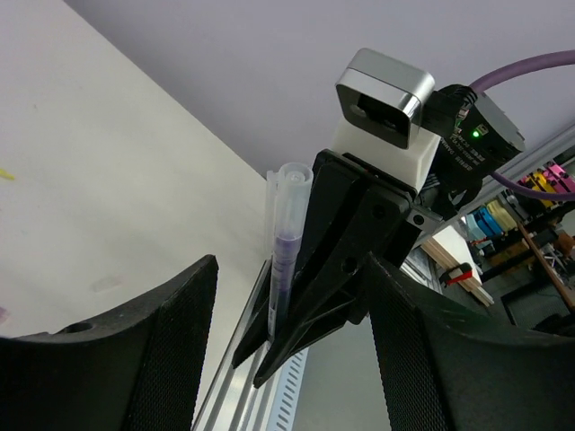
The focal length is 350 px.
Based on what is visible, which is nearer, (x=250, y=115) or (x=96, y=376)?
(x=96, y=376)

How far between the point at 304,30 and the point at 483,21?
330 millimetres

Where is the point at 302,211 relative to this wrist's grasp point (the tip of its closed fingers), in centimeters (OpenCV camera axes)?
(0.5, -2.0, -3.3)

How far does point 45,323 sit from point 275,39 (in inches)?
24.92

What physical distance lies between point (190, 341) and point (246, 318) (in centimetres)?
44.4

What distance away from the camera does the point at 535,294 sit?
12.929 feet

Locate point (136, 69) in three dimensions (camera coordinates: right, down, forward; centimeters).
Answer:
(-32.6, -30.8, 72.9)

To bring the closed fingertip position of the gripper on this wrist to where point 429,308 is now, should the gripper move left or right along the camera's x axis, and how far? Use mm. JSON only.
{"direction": "right", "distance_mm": 36}

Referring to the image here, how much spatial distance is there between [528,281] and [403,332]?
4.844 m

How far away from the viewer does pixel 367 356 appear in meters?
0.684

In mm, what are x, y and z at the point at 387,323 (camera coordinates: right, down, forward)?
(30, 34, 112)

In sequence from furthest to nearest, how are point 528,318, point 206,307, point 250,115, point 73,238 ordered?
1. point 528,318
2. point 250,115
3. point 73,238
4. point 206,307

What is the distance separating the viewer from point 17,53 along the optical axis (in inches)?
21.26

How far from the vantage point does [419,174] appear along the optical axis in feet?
0.637

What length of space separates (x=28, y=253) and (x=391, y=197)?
1.305 ft

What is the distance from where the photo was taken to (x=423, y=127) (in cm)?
17.8

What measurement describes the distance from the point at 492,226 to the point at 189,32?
452.0 cm

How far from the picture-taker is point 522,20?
619 mm

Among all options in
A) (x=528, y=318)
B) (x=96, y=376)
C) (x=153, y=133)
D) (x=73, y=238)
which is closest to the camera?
(x=96, y=376)

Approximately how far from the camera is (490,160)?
0.223 meters

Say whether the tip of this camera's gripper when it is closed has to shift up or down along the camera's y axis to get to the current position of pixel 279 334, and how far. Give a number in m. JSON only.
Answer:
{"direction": "down", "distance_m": 0.044}

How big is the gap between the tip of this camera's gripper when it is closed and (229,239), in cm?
48.1

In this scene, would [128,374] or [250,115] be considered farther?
[250,115]

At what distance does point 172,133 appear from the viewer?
68.5 cm

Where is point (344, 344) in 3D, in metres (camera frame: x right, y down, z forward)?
(0.097, 0.238, 0.658)

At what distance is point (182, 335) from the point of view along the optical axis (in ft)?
0.341

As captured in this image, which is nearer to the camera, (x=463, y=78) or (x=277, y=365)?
(x=277, y=365)
